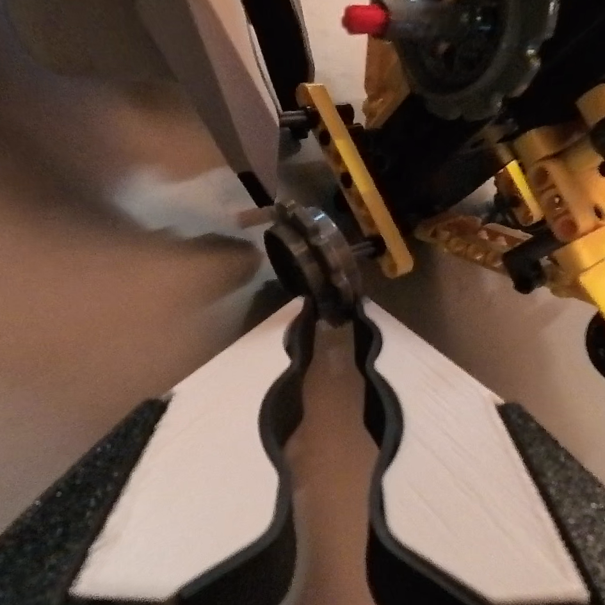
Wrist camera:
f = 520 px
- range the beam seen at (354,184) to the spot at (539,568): 13.1 centimeters.
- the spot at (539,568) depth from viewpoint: 6.1 centimeters.
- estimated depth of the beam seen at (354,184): 17.1 centimeters.
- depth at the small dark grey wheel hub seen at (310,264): 13.9 centimeters.
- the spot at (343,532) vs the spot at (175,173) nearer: The spot at (343,532).
